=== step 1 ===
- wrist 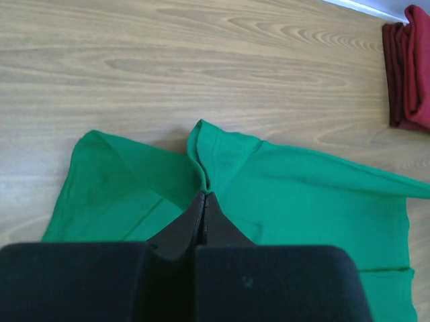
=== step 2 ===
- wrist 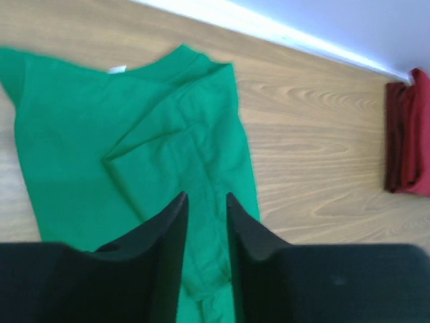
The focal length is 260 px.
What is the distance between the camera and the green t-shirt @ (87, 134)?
Its depth is about 8.9 in.
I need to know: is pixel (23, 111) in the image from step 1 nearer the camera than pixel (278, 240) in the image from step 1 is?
yes
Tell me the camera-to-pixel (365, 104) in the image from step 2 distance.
Around 17.9 in.
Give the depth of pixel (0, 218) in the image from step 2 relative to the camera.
Approximately 7.8 in.
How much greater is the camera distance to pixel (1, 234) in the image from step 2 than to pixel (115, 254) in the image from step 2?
The gap is 5.3 in.
